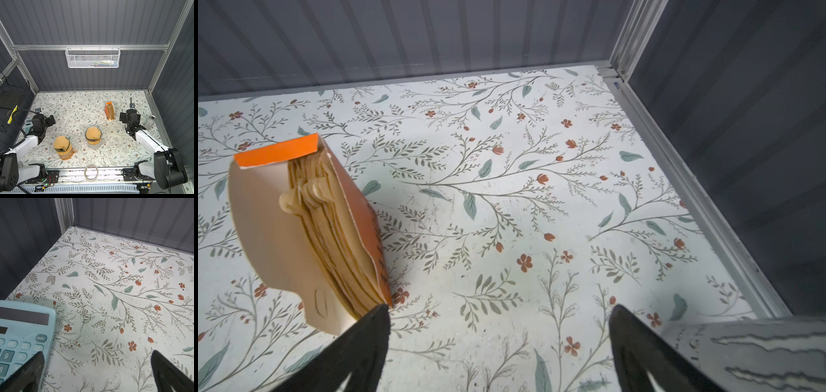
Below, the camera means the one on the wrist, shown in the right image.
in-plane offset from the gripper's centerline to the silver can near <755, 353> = Right: 0.142 m; down: 0.043 m
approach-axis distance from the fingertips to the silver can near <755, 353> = 0.008 m
